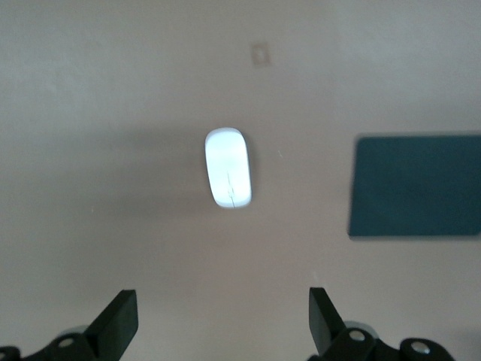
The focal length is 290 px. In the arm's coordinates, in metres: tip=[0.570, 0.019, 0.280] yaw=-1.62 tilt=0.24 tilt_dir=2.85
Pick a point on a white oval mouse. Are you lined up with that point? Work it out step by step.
White oval mouse: at (226, 148)
Going straight down, the gripper lands at: (246, 168)
Error right in the picture: about -0.027 m
Error up in the picture: about 0.029 m
Picture right, in the arm's axes = (cos(yaw), sin(yaw)) = (cos(-1.62), sin(-1.62)) = (-0.049, -0.999)
Picture up, in the arm's axes = (-sin(yaw), cos(yaw)) = (0.999, -0.049)
Move = error right * picture right + error up * picture up = -0.027 * (-0.049, -0.999) + 0.029 * (0.999, -0.049) = (0.030, 0.026) m
Target = tip + move = (0.570, 0.019) + (0.030, 0.026) = (0.600, 0.045) m
Length of the move = sqrt(0.030^2 + 0.026^2) = 0.040 m
Lined up (within 0.02 m)? 0.040 >= 0.02, so no
